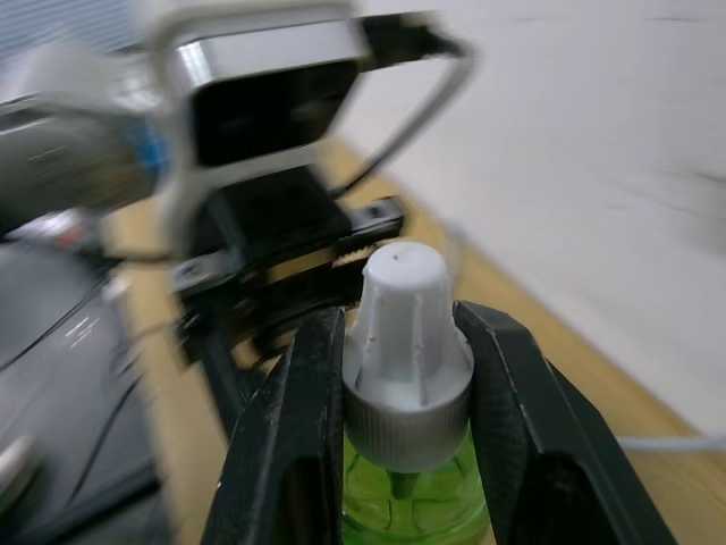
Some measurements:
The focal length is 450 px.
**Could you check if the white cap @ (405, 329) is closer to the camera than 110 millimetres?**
Yes.

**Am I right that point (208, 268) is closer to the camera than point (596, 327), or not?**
Yes.

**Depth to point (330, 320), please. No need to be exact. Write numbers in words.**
Eighty-six millimetres.

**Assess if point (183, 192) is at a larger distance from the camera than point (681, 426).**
No.

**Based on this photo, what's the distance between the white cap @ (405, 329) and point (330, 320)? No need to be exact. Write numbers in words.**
Seventeen millimetres.

